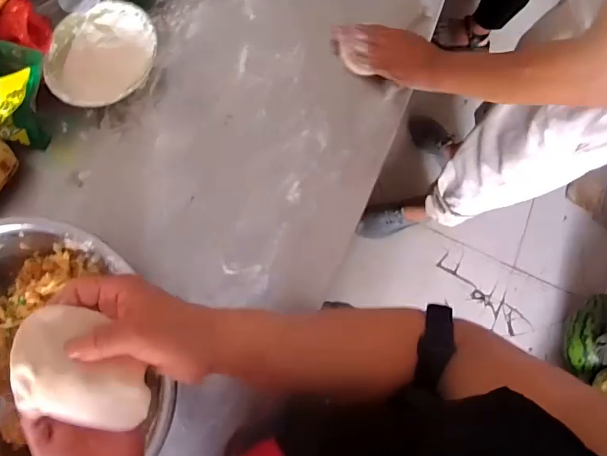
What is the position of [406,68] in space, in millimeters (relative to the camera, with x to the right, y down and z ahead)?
(148, -221, 656)

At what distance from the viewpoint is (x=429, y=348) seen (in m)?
0.352

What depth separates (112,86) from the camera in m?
0.615

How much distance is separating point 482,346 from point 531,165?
22.80 inches

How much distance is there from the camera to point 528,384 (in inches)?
11.06

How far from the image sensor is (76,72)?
0.630 metres

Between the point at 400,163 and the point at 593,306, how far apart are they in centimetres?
81.7

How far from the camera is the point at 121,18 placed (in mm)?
647

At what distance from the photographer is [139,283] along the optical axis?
345 mm

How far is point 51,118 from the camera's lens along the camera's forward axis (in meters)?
0.661

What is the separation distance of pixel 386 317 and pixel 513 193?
2.261ft

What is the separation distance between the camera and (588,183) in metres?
1.654

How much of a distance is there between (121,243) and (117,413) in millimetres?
358

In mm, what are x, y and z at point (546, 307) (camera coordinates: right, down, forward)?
(869, 314, 1599)

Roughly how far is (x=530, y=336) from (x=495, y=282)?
26.0cm

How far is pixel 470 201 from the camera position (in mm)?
1102

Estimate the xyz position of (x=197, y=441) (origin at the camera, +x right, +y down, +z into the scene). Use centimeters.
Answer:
(-13.4, 28.8, 59.8)
